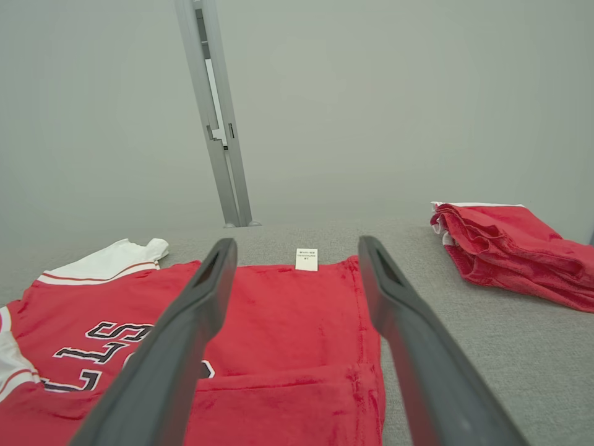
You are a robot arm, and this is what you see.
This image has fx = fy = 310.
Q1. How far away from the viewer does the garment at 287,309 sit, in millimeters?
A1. 312 millimeters

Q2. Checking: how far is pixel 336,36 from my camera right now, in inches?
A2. 25.9 inches

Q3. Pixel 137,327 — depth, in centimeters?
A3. 30.5 centimeters

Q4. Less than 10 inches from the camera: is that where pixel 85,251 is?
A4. No

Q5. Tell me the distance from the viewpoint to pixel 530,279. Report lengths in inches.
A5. 11.8 inches

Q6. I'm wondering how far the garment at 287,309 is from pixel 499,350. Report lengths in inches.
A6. 7.4 inches

